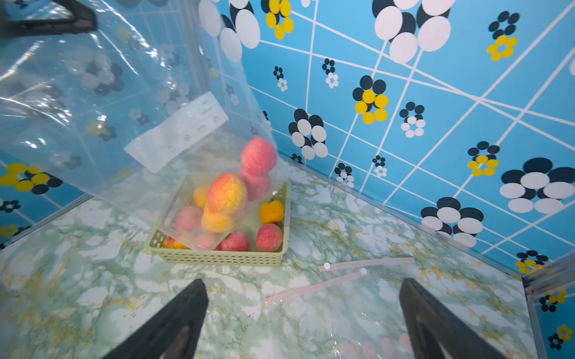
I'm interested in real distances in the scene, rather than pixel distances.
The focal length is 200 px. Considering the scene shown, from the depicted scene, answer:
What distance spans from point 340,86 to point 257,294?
1.732 feet

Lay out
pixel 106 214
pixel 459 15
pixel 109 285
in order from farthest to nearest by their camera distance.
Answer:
pixel 106 214 → pixel 109 285 → pixel 459 15

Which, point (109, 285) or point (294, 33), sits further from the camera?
point (294, 33)

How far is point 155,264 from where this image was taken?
45.8cm

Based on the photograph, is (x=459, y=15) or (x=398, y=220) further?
(x=398, y=220)

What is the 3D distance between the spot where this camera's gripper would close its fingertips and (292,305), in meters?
0.403

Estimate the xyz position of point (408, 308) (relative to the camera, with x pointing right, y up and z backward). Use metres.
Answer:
(0.050, -0.057, -0.092)

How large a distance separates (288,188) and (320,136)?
0.216 metres

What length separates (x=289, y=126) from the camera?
0.712m

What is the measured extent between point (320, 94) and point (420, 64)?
0.254m

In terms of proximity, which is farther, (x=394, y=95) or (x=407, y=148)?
(x=407, y=148)

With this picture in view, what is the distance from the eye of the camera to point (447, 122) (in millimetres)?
470

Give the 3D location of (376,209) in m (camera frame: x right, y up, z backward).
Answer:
(0.251, -0.103, -0.650)

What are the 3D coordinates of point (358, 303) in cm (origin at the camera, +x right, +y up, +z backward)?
(13.5, -27.2, -45.7)

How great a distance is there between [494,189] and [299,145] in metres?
0.554

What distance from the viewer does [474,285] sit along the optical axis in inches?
20.41

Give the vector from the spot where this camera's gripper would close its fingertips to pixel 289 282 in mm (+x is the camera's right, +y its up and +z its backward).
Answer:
(-22, -183, -375)

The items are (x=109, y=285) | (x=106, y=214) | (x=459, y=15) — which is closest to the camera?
(x=459, y=15)

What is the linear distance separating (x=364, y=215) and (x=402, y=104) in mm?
313

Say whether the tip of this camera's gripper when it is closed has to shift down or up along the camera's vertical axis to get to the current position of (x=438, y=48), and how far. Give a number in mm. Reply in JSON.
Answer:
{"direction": "up", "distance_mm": 293}

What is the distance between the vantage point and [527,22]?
335 millimetres

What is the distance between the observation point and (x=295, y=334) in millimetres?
404

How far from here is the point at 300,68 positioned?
58.0 cm

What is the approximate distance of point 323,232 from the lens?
570 mm

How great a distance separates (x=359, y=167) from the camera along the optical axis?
25.83 inches

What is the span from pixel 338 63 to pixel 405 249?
505 mm

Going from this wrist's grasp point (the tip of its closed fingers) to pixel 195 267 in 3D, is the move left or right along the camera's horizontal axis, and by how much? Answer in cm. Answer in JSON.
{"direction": "left", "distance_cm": 24.1}
